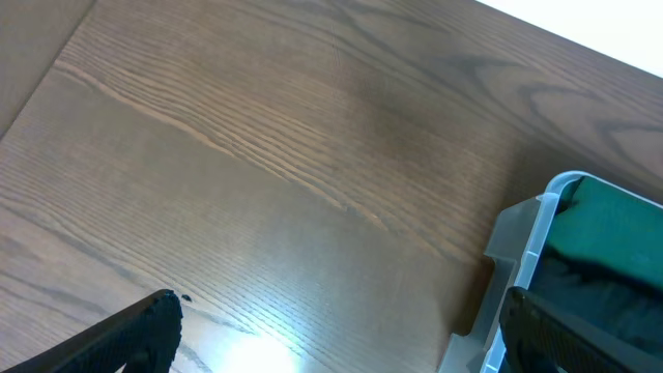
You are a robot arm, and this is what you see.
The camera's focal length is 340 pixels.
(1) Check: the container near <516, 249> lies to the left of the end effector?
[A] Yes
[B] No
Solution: [B]
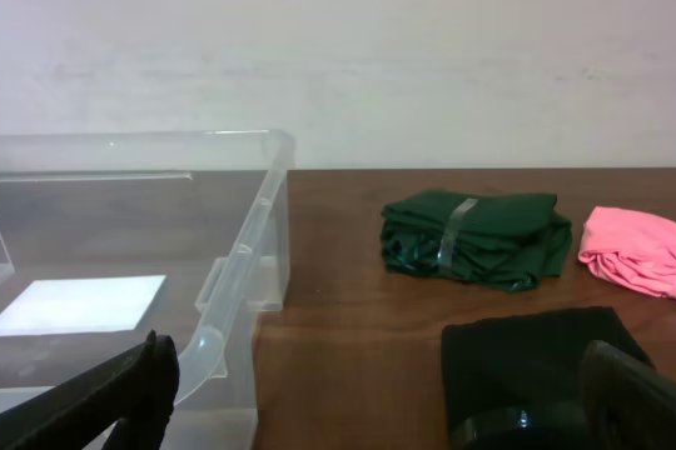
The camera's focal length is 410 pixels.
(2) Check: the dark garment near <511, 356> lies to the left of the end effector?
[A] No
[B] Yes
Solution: [A]
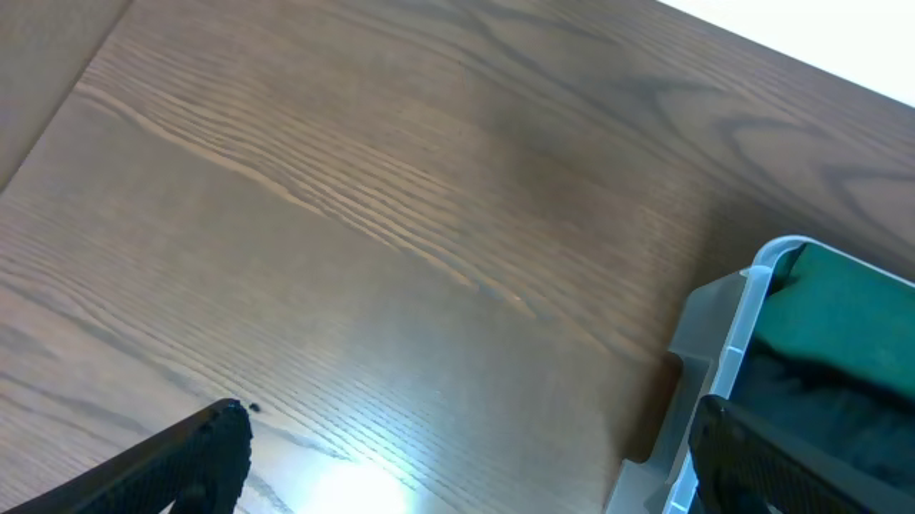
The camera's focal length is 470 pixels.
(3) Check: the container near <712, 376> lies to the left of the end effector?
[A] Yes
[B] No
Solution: [B]
